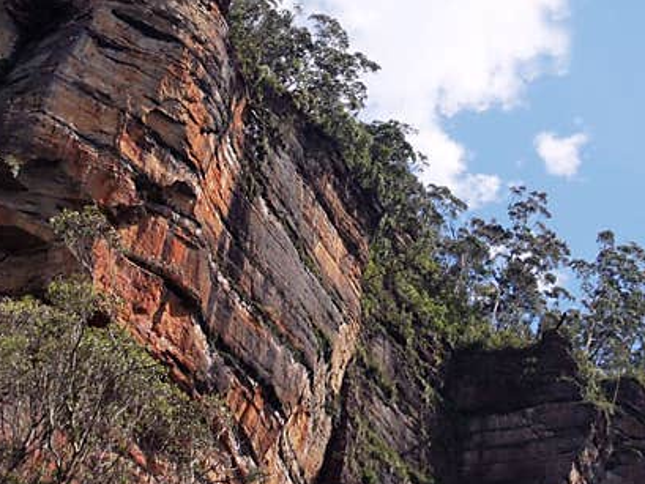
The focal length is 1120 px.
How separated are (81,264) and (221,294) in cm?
642

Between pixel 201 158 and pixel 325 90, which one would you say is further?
pixel 325 90

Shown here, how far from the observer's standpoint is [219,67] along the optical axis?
35.1 meters

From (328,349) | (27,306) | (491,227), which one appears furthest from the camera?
(491,227)

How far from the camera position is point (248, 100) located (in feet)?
128

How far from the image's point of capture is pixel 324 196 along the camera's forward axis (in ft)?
143

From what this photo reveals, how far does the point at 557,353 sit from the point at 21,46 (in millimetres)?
26309

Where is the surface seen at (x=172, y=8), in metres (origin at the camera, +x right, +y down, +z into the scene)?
(-4.52, -7.06, 33.92)

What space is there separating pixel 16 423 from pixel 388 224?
115 ft

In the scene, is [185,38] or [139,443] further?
[185,38]

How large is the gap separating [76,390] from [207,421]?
12.3 feet

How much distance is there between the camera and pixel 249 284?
35.1m

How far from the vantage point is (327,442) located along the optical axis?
1510 inches

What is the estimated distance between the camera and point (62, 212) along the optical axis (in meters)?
26.7

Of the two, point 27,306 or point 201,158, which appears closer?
point 27,306

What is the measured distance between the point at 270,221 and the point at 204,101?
6079 millimetres

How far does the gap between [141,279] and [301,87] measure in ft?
85.1

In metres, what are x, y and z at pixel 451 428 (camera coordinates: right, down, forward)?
(5.38, 7.71, 46.81)

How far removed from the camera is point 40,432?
19845 millimetres

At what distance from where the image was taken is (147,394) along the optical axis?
20717 millimetres

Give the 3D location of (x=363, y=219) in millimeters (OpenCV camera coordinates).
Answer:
(1713, -927, 46579)

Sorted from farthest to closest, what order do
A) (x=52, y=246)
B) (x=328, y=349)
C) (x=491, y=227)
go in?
(x=491, y=227), (x=328, y=349), (x=52, y=246)

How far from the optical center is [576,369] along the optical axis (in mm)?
47478
